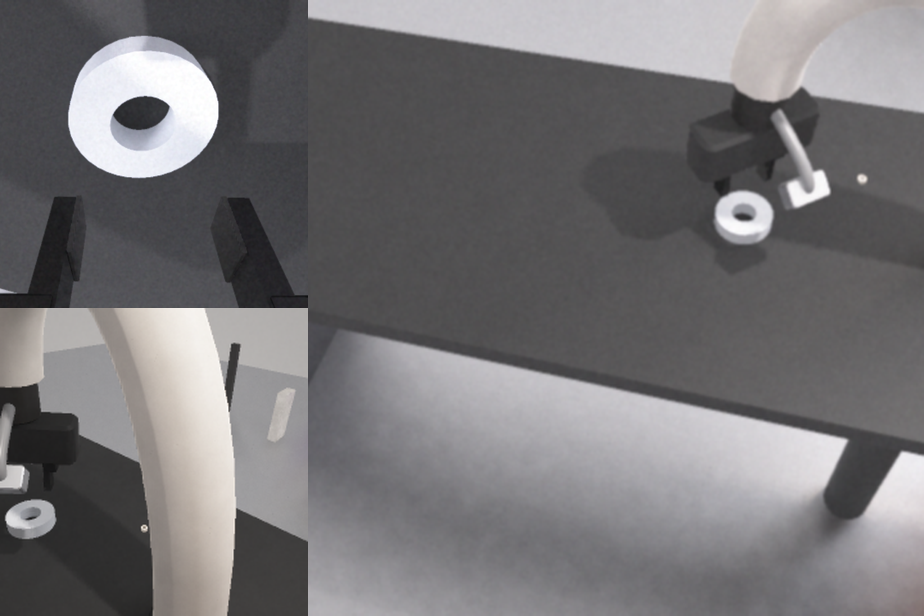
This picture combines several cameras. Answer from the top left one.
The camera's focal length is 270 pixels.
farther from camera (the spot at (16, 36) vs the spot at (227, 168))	the spot at (227, 168)
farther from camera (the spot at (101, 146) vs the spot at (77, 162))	the spot at (77, 162)
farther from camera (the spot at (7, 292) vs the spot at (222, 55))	the spot at (7, 292)
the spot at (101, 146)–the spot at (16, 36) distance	63 mm
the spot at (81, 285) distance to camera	276 mm
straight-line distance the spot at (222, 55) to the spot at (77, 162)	102 mm
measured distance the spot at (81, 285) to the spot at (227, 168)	203 mm
